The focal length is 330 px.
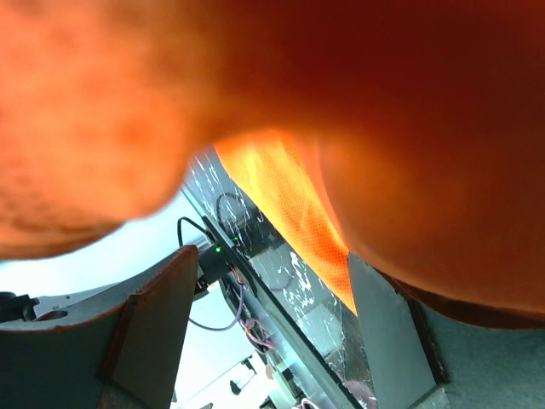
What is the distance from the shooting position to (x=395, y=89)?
3.32 inches

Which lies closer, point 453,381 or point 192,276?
point 453,381

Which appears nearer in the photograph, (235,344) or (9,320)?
(9,320)

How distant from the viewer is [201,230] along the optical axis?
69.8cm

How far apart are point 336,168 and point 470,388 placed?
74 mm

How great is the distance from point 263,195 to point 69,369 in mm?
149

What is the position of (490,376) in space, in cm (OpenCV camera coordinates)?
(3.6, 2.8, 5.6)

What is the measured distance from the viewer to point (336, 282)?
0.169 metres

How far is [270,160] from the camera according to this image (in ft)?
0.578

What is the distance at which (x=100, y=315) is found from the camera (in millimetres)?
73

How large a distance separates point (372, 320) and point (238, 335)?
228.8 cm

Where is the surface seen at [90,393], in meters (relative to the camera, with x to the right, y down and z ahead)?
(-0.037, 0.037, 0.066)

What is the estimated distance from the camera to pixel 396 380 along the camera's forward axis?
3.66 inches

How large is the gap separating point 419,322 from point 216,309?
5.836ft

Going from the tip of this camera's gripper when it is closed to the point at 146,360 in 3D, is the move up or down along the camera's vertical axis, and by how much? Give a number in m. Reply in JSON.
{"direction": "down", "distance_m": 0.023}

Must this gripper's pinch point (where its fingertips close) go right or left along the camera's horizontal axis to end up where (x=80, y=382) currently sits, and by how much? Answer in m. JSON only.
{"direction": "left", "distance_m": 0.035}

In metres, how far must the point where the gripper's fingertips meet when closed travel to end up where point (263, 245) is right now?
0.209

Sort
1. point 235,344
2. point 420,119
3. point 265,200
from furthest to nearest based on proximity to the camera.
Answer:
point 235,344 > point 265,200 > point 420,119

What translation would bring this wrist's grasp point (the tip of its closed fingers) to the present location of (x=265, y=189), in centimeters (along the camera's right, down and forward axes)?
(-0.4, -3.0, 4.4)

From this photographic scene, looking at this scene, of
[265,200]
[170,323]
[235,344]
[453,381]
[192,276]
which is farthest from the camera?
[235,344]

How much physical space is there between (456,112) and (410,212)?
0.105 feet

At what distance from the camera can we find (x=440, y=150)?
0.083m

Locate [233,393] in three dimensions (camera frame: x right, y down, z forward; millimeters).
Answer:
(-367, 1609, 2879)

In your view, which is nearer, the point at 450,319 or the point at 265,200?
the point at 450,319

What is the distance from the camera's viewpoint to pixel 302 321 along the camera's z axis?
15.69 inches

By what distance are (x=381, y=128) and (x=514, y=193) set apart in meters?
0.036

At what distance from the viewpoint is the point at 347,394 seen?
402 mm
